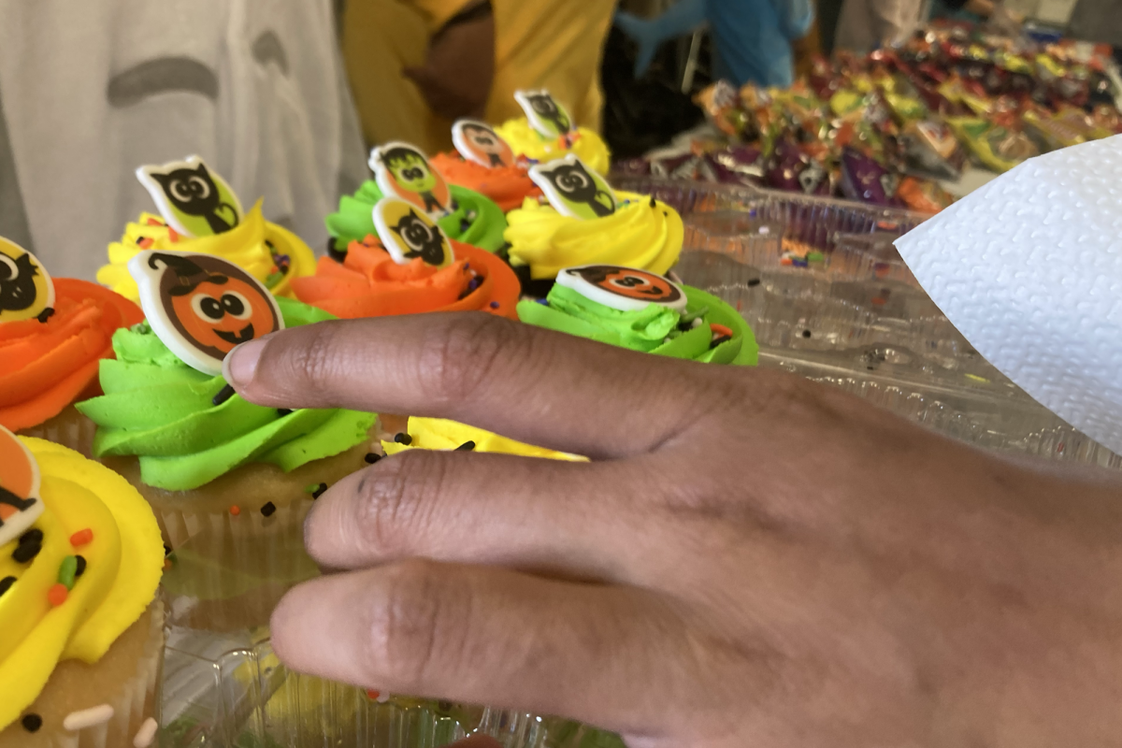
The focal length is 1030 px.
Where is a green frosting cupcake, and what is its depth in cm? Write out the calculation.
Position in the image: (198, 425)
Endpoints: (79, 403), (366, 434)
Apparent span = √((366 − 79)² + (434 − 403)²) = 289 px
Actual span ≈ 6.7 cm
Distance = focal length × actual span ÷ apparent span = 1030 × 6.7 ÷ 289 = 23.9 cm
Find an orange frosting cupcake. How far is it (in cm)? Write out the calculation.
Position in the image: (409, 284)
Endpoints: (292, 284), (518, 286)
Apparent span = √((518 − 292)² + (286 − 284)²) = 226 px
Actual span ≈ 6.8 cm
Distance = focal length × actual span ÷ apparent span = 1030 × 6.8 ÷ 226 = 31.0 cm
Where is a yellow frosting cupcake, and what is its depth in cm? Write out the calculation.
Position in the image: (230, 246)
Endpoints: (108, 251), (310, 251)
Apparent span = 310 − 108 = 202 px
Actual span ≈ 6.3 cm
Distance = focal length × actual span ÷ apparent span = 1030 × 6.3 ÷ 202 = 32.1 cm
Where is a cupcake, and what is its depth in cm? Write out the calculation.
Position in the image: (217, 433)
Endpoints: (166, 254), (267, 614)
Apparent span = √((267 − 166)² + (614 − 254)²) = 374 px
Actual span ≈ 8.8 cm
Distance = focal length × actual span ÷ apparent span = 1030 × 8.8 ÷ 374 = 24.2 cm
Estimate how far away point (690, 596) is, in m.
0.138
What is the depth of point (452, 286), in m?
0.311
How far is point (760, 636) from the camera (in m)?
0.136
